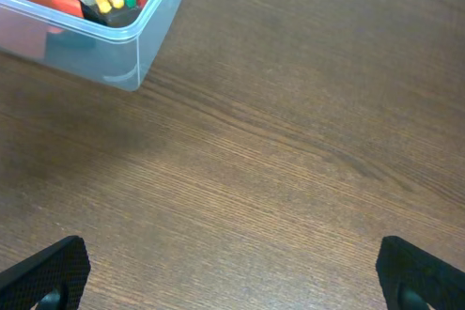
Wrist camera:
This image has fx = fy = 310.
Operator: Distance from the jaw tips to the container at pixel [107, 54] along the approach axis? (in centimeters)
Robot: 17.8
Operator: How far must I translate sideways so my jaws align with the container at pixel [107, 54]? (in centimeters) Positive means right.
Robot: -9.9
